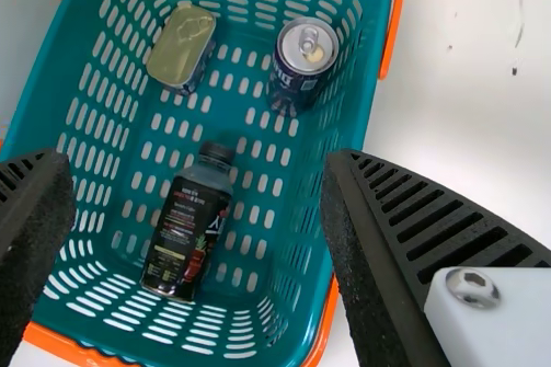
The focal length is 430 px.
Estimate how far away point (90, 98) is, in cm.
41.1
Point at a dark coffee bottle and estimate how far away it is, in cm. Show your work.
Location: (183, 232)
Edges: (163, 294), (218, 144)
Size in pixels = √((218 - 163)² + (294 - 144)²) = 160 px
Real size ≈ 15.9 cm
Distance = focal length · real size / size in pixels = 430 · 15.9 / 160 = 42.7 cm
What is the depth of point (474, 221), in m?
0.086
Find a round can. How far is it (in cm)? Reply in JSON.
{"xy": [301, 62], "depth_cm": 37.3}
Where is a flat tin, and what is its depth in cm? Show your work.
Location: (183, 46)
Edges: (162, 84), (201, 8)
Size in pixels = √((201 - 162)² + (84 - 8)²) = 85 px
Real size ≈ 10.2 cm
Distance = focal length · real size / size in pixels = 430 · 10.2 / 85 = 51.6 cm
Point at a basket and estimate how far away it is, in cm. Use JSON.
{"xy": [375, 8], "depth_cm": 34.6}
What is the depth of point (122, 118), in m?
0.476
